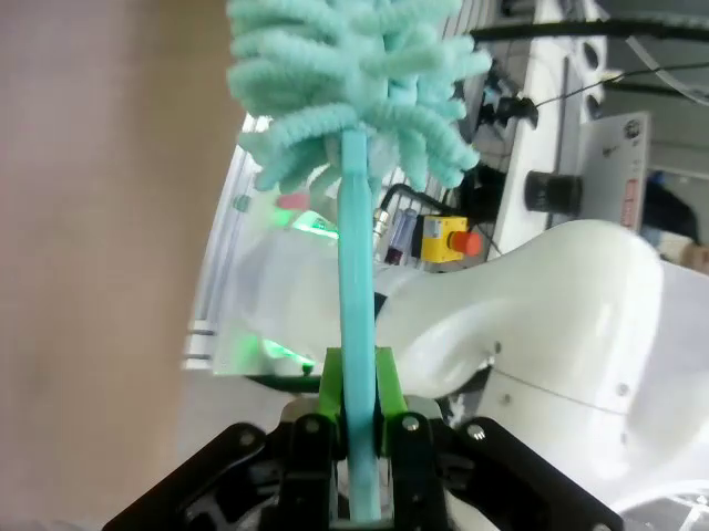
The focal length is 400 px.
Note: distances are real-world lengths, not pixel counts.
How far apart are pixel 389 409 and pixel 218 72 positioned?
0.266 m

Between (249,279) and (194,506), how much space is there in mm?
311

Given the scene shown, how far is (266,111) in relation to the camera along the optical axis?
0.122 meters

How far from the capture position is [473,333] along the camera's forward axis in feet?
0.877

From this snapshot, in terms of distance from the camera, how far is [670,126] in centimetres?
151.9

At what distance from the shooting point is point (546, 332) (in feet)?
0.770

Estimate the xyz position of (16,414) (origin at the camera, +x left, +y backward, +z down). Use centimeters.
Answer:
(20.3, -17.7, 8.6)

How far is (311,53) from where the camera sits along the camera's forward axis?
0.103 meters

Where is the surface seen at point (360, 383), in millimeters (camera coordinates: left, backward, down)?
(-4, -113, 31)

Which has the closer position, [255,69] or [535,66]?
[255,69]

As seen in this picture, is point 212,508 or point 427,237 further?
point 427,237

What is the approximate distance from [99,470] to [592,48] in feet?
3.955

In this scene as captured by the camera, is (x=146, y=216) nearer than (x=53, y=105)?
No

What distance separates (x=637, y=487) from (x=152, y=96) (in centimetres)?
45.2

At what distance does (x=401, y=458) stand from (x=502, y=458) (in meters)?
0.025

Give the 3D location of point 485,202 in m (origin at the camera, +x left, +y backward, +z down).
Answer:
(-0.233, -0.634, -0.118)

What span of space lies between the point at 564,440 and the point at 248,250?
31.7cm

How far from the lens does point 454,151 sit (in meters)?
0.120

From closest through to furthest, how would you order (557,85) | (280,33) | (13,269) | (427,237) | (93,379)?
1. (280,33)
2. (13,269)
3. (93,379)
4. (427,237)
5. (557,85)

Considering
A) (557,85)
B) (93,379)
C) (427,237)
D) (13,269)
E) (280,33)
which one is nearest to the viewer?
(280,33)

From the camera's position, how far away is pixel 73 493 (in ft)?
0.683

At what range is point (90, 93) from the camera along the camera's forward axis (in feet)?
0.632

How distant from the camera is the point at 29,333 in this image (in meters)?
0.185
